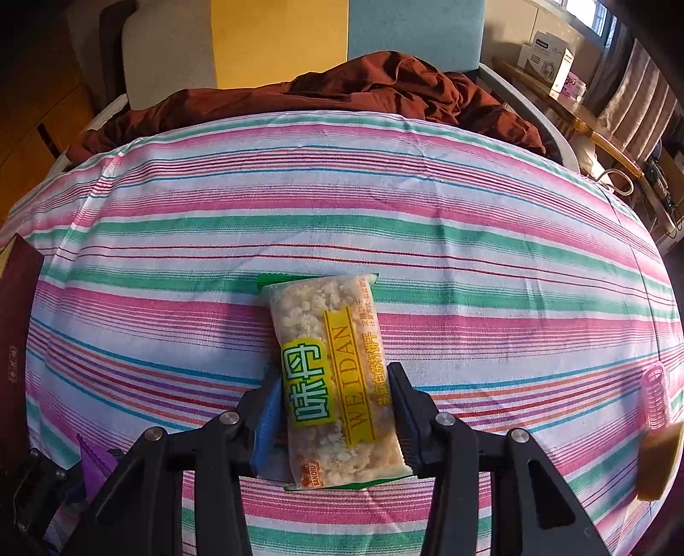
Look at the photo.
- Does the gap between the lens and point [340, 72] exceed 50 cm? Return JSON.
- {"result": false}
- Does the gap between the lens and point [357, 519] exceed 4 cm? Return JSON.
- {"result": true}
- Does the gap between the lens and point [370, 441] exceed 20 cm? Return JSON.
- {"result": false}
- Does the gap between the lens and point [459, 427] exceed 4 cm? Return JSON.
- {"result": true}
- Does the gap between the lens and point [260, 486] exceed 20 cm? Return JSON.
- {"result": false}
